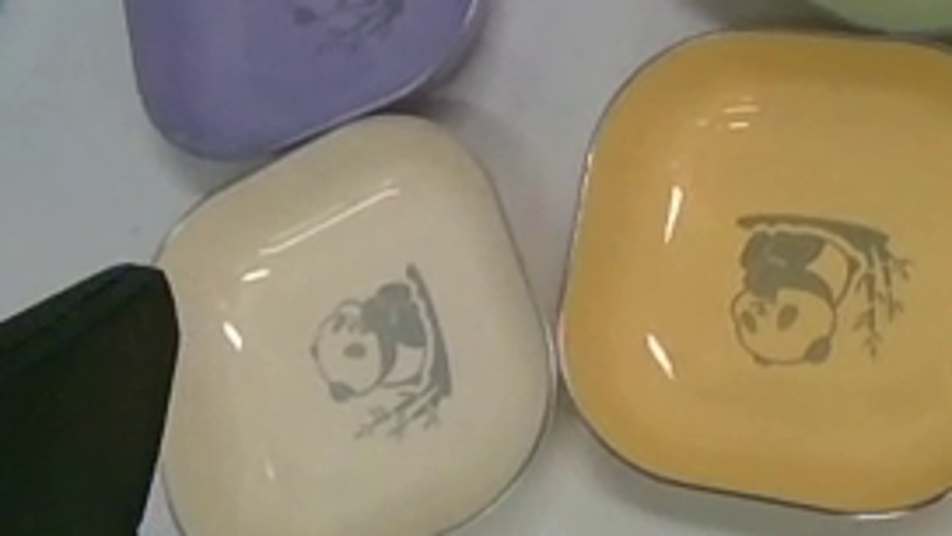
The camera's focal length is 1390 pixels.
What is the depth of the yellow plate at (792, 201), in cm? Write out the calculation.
Real size ≈ 14.4 cm
Edges: (763, 495), (846, 40)
Apparent size = sqrt((846 - 763)^2 + (495 - 40)^2) = 463 px
Depth = focal length * real size / apparent size = 1390 * 14.4 / 463 = 43.2 cm
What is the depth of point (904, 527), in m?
0.413
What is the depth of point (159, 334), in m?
0.144
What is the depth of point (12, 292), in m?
0.546
